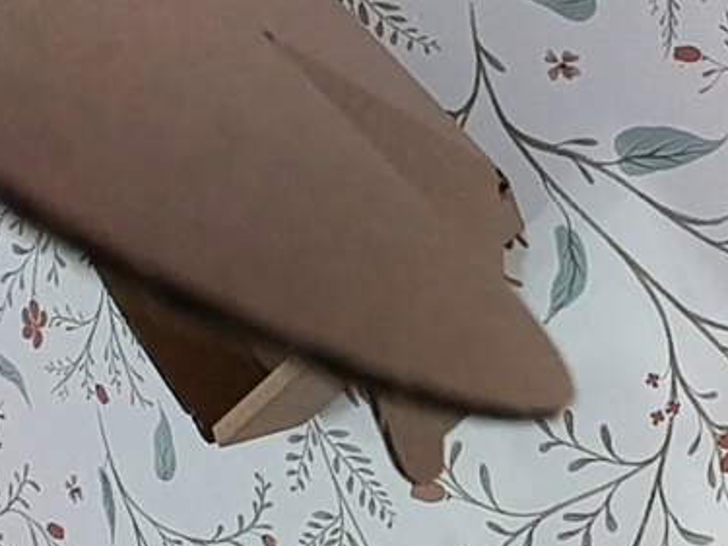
Pixel column 395, row 523 lies at roughly 20 centimeters from the camera.
Pixel column 581, row 98 is at a depth of 18 centimeters.
The distance from the camera to pixel column 59, row 280 minus the distance to pixel column 583, row 284 comes out to 7 centimeters.
Measured from the camera, the farther of pixel column 705, row 525 and pixel column 441, row 47 is pixel column 441, row 47.
In the real scene, pixel column 583, row 284 and pixel column 59, row 280 are separated by 20 centimeters, point to point.
Along the camera's viewing axis, pixel column 587, row 206 is 18 centimeters out.
